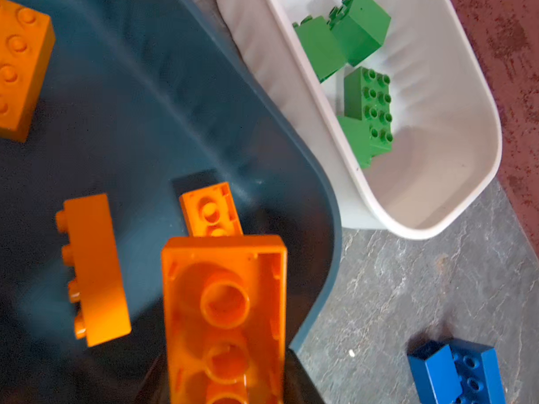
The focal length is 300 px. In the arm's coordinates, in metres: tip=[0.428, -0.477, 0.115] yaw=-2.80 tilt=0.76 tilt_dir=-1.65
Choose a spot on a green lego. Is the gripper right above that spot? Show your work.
Green lego: pixel (358, 22)
Spot straight below the gripper: (224, 369)
Offset right in the image: about 0.138 m
Offset up in the image: about 0.206 m
Image right, in the arm's axes = (cos(yaw), sin(yaw)) = (cos(-2.80), sin(-2.80)) = (-0.942, -0.335)
Image up, in the arm's axes = (-sin(yaw), cos(yaw)) = (0.335, -0.942)
Move = offset right * image right + offset up * image up = 0.138 * (-0.942, -0.335) + 0.206 * (0.335, -0.942) = (-0.061, -0.240) m
Target = tip + move = (0.428, -0.477) + (-0.061, -0.240) = (0.367, -0.717) m
Length of the move = sqrt((-0.061)^2 + (-0.240)^2) = 0.248 m
Lined up (within 0.02 m)? 0.248 >= 0.02, so no
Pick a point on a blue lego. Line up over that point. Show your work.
Blue lego: pixel (435, 380)
Spot straight below the gripper: (224, 369)
Offset right in the image: about 0.211 m
Offset up in the image: about -0.054 m
Image right, in the arm's axes = (cos(yaw), sin(yaw)) = (cos(-2.80), sin(-2.80)) = (-0.942, -0.335)
Image up, in the arm's axes = (-sin(yaw), cos(yaw)) = (0.335, -0.942)
Move = offset right * image right + offset up * image up = 0.211 * (-0.942, -0.335) + (-0.054) * (0.335, -0.942) = (-0.217, -0.020) m
Target = tip + move = (0.428, -0.477) + (-0.217, -0.020) = (0.211, -0.497) m
Length of the move = sqrt((-0.217)^2 + (-0.020)^2) = 0.218 m
Already lined up (within 0.02 m)? 0.218 >= 0.02, so no
